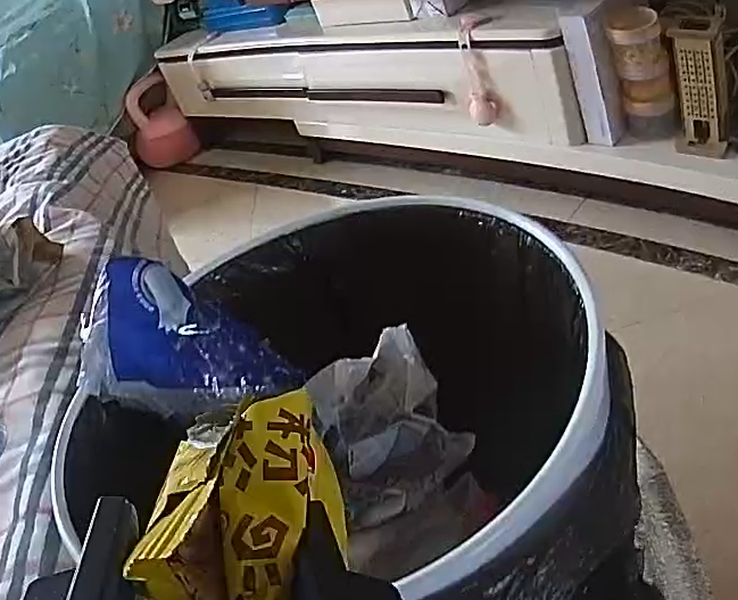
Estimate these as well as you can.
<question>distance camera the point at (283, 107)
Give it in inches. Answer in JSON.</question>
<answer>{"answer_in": 60.0}</answer>
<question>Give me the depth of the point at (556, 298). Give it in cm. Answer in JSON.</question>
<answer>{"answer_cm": 25.3}</answer>
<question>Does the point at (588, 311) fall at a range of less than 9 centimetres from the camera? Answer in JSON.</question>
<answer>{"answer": false}</answer>
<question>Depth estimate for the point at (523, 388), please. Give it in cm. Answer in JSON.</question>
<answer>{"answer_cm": 29.5}</answer>
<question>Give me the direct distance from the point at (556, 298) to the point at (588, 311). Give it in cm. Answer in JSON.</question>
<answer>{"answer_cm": 4.0}</answer>
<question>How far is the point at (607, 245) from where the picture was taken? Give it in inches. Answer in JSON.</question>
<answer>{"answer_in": 41.9}</answer>
